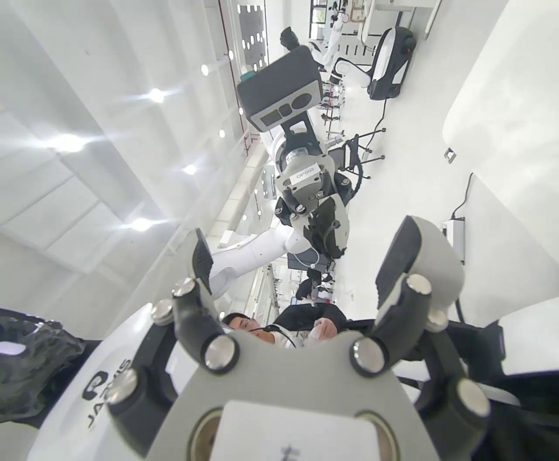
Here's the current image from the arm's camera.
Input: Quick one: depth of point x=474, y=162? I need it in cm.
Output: 33.7 centimeters
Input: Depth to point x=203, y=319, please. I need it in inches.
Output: 2.7 inches
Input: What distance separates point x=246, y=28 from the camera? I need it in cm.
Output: 581.8 centimeters
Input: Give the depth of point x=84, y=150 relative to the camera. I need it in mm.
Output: 3381 millimeters
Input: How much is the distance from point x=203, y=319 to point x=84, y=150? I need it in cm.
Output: 507.2 centimeters
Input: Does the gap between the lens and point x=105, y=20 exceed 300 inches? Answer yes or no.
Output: no
